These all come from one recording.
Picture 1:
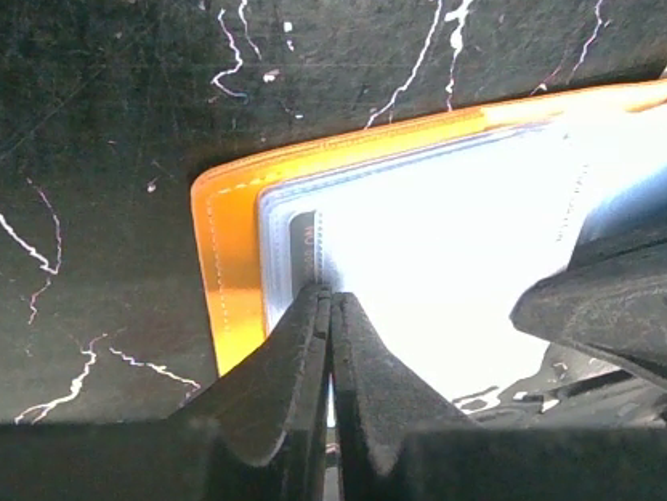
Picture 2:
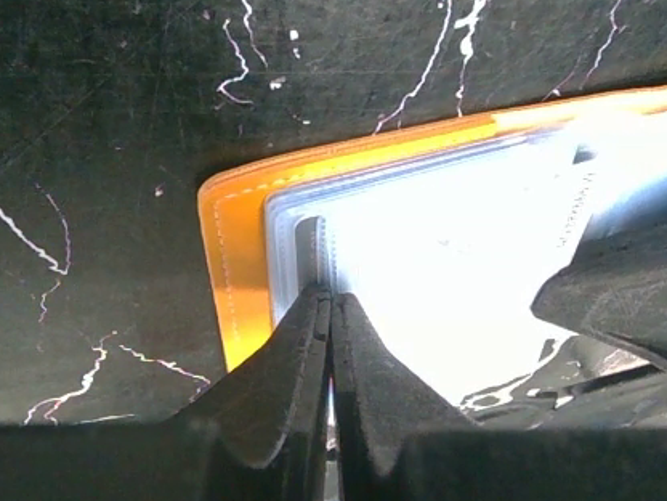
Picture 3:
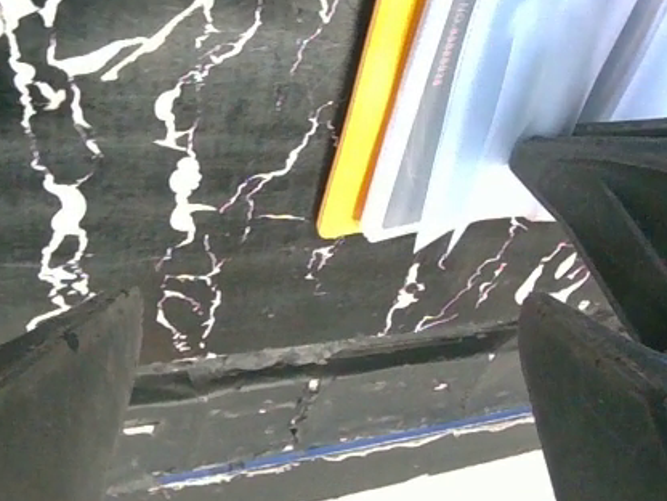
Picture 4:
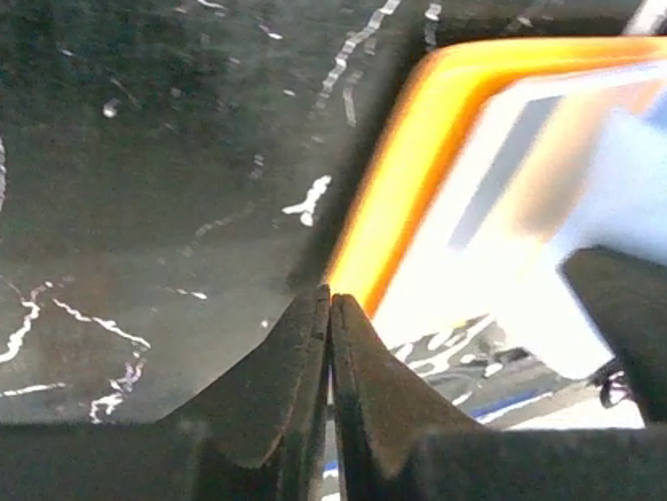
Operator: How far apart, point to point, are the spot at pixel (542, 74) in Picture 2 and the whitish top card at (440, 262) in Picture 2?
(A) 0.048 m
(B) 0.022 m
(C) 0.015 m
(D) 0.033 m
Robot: (A) 0.048 m
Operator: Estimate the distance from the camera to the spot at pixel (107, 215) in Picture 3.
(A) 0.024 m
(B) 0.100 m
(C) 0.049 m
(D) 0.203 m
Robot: (D) 0.203 m
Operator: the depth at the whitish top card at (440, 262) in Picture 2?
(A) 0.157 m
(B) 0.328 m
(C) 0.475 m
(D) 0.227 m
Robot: (A) 0.157 m
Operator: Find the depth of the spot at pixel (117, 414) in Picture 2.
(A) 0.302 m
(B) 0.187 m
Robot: (B) 0.187 m
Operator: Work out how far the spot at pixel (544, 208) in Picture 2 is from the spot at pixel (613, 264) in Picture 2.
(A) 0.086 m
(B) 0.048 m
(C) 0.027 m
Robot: (C) 0.027 m
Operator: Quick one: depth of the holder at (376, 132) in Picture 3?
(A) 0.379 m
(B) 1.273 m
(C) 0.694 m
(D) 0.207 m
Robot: (D) 0.207 m
